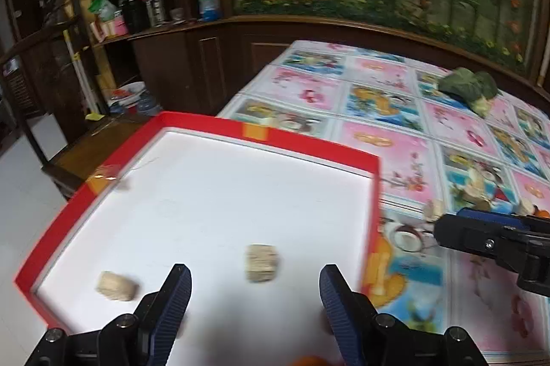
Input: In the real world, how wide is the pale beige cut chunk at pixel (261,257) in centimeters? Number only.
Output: 2.1
